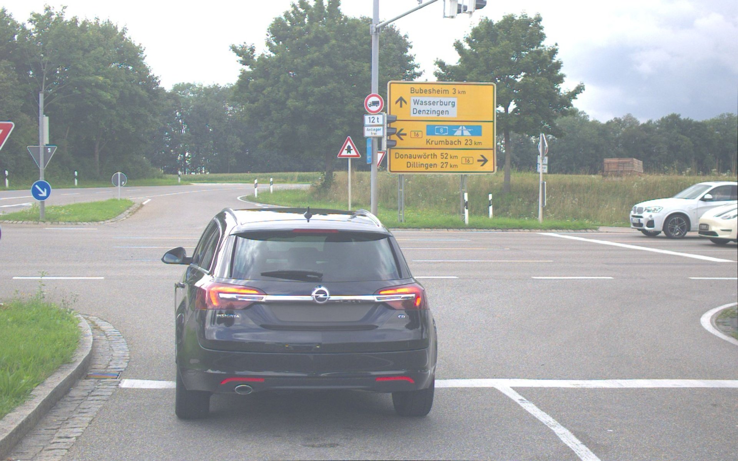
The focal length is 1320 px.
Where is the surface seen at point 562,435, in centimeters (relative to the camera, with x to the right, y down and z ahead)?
(131, 140, 883)

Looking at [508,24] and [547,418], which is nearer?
[547,418]

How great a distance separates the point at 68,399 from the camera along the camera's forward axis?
9764mm

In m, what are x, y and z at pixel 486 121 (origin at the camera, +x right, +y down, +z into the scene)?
(3.69, -3.19, 40.65)

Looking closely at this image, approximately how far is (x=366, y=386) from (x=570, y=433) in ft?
4.85

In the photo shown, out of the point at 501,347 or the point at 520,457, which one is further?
the point at 501,347

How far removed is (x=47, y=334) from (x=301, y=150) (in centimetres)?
5860

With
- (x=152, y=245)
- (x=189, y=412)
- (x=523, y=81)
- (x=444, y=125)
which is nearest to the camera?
(x=189, y=412)

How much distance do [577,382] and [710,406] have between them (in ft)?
4.94

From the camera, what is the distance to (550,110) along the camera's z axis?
56476 mm

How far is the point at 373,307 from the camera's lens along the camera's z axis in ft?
27.6

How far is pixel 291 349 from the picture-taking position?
817cm

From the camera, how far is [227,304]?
28.1 ft

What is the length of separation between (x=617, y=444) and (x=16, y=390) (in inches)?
162

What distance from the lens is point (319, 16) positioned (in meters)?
71.0

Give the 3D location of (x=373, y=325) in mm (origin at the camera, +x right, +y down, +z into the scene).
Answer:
(46, 632, 8369)

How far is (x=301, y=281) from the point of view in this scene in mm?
8373

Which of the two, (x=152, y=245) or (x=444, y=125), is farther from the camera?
(x=444, y=125)

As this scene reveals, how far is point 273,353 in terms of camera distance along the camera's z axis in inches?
328

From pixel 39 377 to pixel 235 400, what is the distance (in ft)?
5.39

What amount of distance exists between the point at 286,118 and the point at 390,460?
61.1 meters

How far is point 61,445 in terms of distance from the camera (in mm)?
8299

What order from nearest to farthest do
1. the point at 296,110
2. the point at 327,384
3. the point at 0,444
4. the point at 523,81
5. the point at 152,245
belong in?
the point at 0,444 → the point at 327,384 → the point at 152,245 → the point at 523,81 → the point at 296,110
